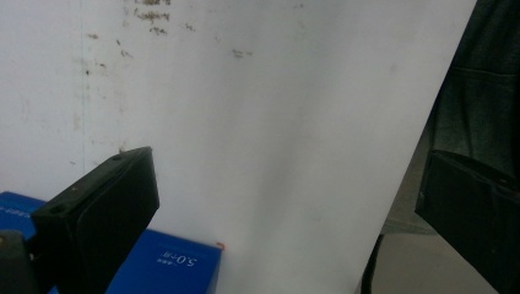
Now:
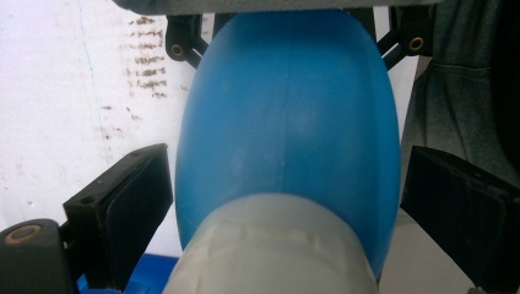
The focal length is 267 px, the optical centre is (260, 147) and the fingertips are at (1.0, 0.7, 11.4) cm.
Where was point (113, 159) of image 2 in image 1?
[90, 101]
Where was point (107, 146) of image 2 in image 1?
[85, 83]
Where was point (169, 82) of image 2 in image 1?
[173, 17]
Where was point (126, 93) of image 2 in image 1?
[119, 22]
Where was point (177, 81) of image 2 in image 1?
[182, 17]
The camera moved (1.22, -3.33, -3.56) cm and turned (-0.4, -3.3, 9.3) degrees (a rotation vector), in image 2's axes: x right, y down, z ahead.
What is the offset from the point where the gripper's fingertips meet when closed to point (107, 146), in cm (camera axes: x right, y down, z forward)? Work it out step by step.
Match in image 1: (85, 83)
Lens distortion: small
Without the rotation = (85, 83) rotated by (0.4, 3.3, -9.3) degrees = (98, 110)
Disparity in y = 110 - 146 = -36 px
Pixels from centre = 110 - 147 = -37 px
Depth = (focal length × move down - pixels from centre × move ahead) / disparity = (267 × (-3.33) - (-37) × (-3.56)) / (-36) = (-889.11 - 131.72) / (-36) = -1020.83 / (-36) = 28.4 cm
Right of the camera = (x - centre x) × depth / focal length = (107 - 260) × 28.4 / 267 = -16.3 cm
Down from the camera = (y - centre y) × depth / focal length = (146 - 147) × 28.4 / 267 = -0.1 cm
From the fingertips = (right, down, depth) - fingertips = (-16.3, -0.1, 28.4) - (1.0, 0.7, 11.4) = (-17.3, -0.8, 17.0) cm
Is that point where the fingertips would close? no
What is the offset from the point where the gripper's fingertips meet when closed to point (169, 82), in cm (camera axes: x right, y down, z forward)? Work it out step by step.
Match in image 1: (173, 17)
Lens distortion: small
Without the rotation = (173, 17) rotated by (0.4, 3.3, -9.3) degrees = (170, 32)
Disparity in y = 32 - 82 = -50 px
Pixels from centre = 32 - 147 = -115 px
Depth = (focal length × move down - pixels from centre × move ahead) / disparity = (267 × (-3.33) - (-115) × (-3.56)) / (-50) = (-889.11 - 409.4) / (-50) = -1298.51 / (-50) = 26.0 cm
Right of the camera = (x - centre x) × depth / focal length = (169 - 260) × 26.0 / 267 = -8.9 cm
Down from the camera = (y - centre y) × depth / focal length = (82 - 147) × 26.0 / 267 = -6.3 cm
From the fingertips = (right, down, depth) - fingertips = (-8.9, -6.3, 26.0) - (1.0, 0.7, 11.4) = (-9.9, -7.0, 14.6) cm
Is that point where the fingertips would close? no
